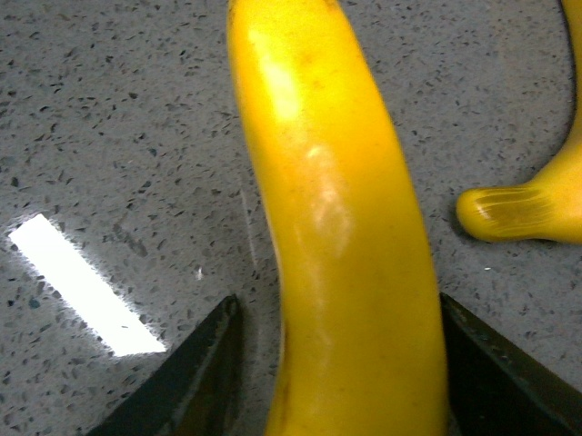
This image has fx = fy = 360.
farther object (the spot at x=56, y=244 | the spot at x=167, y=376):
the spot at x=56, y=244
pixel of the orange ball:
not in view
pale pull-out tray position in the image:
no pale pull-out tray in view
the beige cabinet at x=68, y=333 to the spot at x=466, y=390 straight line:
not in this picture
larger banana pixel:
x=327, y=182
